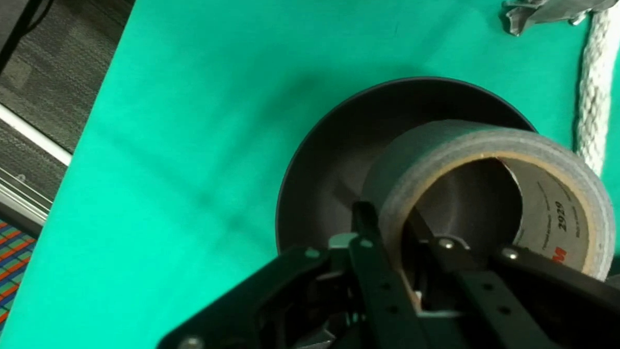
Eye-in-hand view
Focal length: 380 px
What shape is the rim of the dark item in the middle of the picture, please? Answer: Its rim is round.
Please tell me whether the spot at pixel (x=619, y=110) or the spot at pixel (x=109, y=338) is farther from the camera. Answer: The spot at pixel (x=109, y=338)
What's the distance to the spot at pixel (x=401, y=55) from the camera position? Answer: 26.6 centimeters
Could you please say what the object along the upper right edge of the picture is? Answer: A white braided rope
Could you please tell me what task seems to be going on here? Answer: The gripper seems to be picking up a roll of tape from a dark bowl or placing it there.
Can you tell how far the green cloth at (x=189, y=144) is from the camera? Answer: 28.5 centimeters
